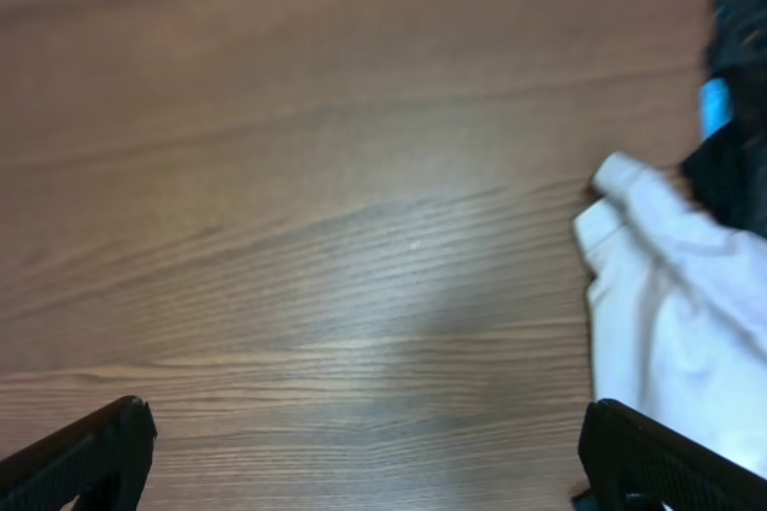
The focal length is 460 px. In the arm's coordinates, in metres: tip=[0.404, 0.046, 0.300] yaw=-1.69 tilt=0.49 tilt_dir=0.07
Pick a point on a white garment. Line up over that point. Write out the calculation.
White garment: at (706, 298)
Spot straight below the gripper: (403, 312)
Error right in the picture: about 0.224 m
Error up in the picture: about 0.017 m
Picture right, in the arm's axes = (cos(yaw), sin(yaw)) = (cos(-1.69), sin(-1.69)) = (-0.119, -0.993)
Picture up, in the arm's axes = (-sin(yaw), cos(yaw)) = (0.993, -0.119)
Move = error right * picture right + error up * picture up = 0.224 * (-0.119, -0.993) + 0.017 * (0.993, -0.119) = (-0.010, -0.224) m
Goal = tip + move = (0.404, 0.046) + (-0.010, -0.224) = (0.394, -0.178) m
Length of the move = sqrt((-0.010)^2 + (-0.224)^2) = 0.224 m
Lined up to begin with (within 0.02 m)? 0.224 >= 0.02, so no
